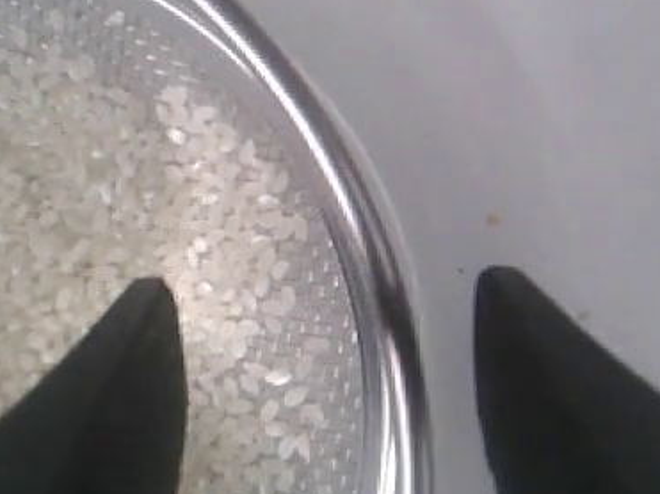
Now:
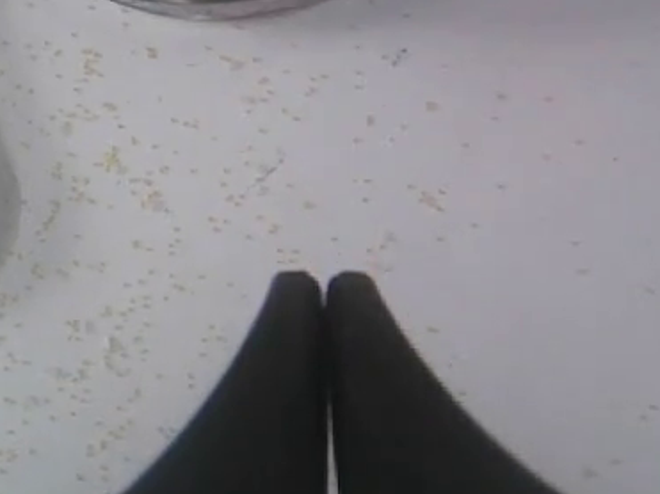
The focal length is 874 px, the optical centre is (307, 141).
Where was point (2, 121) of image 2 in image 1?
out of view
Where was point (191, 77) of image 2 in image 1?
out of view
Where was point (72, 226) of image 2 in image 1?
out of view
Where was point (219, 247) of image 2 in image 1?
out of view
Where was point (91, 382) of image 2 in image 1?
out of view
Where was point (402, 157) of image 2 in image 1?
out of view
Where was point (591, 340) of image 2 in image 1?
out of view
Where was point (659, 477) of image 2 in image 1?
out of view
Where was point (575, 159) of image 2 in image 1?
out of view
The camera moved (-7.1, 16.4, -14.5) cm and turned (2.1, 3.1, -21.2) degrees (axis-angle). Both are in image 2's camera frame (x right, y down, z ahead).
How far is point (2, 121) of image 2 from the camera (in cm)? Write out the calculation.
Same point in image 1: out of view, so can't triangulate
Estimated depth ≈ 31.5 cm
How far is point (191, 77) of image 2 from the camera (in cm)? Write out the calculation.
Same point in image 1: out of view, so can't triangulate
Estimated depth ≈ 31.3 cm
